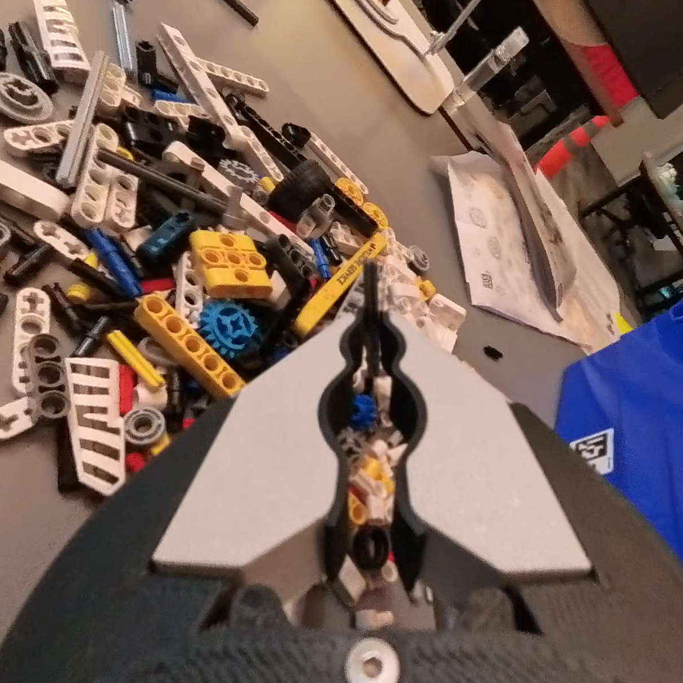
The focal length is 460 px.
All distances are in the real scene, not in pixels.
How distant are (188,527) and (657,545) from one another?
7.0 centimetres

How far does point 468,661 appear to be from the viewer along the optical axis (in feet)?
0.16

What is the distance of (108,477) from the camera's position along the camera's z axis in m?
0.12

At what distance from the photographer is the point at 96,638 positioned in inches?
2.26

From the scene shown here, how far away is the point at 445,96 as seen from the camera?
0.47 m

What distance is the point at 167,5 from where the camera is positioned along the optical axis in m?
0.24

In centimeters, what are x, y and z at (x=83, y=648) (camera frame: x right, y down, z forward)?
(-3.1, 3.7, 5.7)

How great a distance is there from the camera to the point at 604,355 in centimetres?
35.2

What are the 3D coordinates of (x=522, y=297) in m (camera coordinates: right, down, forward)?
(0.153, -0.036, 0.370)

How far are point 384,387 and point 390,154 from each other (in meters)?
0.21

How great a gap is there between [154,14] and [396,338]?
215 millimetres

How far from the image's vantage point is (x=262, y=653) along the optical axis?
5.1cm

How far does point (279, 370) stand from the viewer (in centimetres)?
10.5

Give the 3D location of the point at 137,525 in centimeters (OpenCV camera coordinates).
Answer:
(-3.1, 2.8, 7.1)

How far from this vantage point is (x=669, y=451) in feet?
0.72
